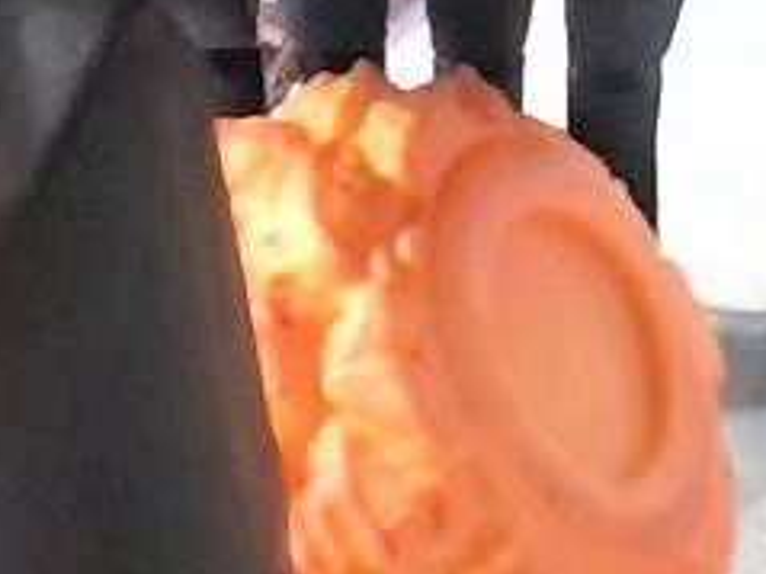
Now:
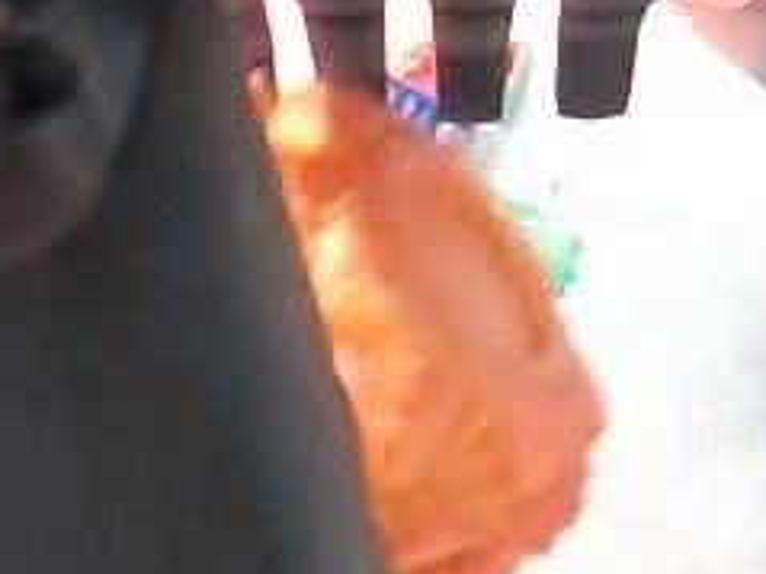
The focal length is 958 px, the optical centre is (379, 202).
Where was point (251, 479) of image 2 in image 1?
on the gripper
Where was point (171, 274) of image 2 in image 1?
on the gripper
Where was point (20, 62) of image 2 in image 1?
on the gripper
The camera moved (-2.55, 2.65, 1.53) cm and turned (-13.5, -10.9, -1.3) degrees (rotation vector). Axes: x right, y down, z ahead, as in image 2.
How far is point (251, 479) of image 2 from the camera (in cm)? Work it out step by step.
Match in image 1: it moves with the camera, so can't triangulate
Depth: about 6.3 cm
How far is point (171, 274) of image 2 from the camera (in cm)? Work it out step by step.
Match in image 1: it moves with the camera, so can't triangulate
Depth: about 5.6 cm
